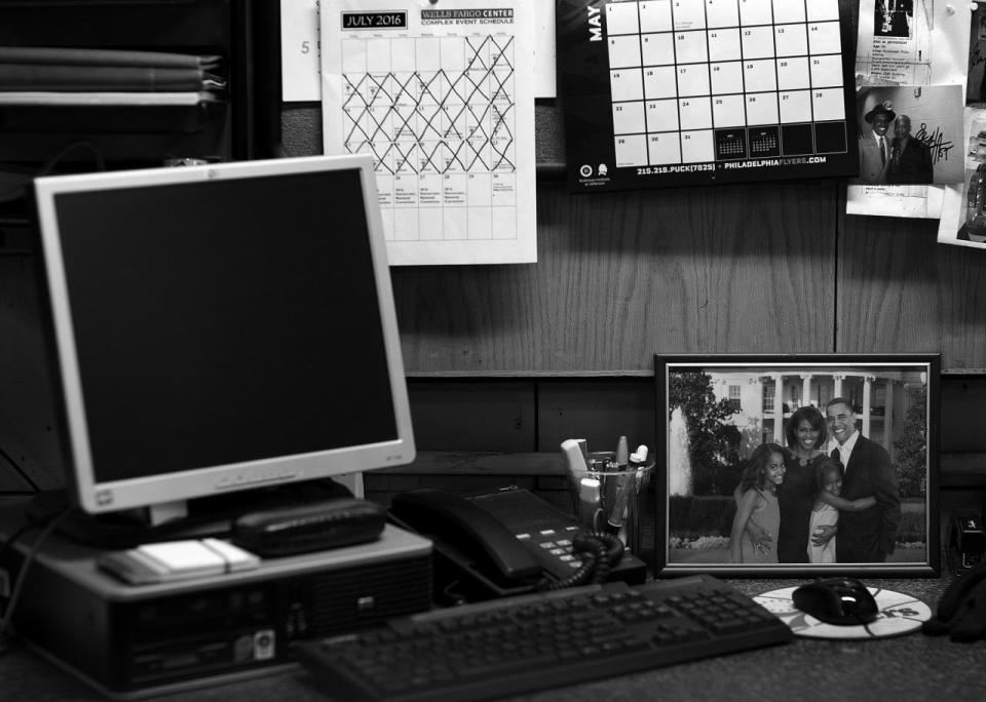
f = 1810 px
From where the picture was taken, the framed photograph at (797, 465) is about 82.8 in away.
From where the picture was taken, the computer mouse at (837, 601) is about 73.4 in away.
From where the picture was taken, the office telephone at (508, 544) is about 74.9 in away.
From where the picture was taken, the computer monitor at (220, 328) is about 71.2 in away.
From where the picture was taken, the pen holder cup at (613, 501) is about 82.4 in away.
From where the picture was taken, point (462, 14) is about 84.0 in away.
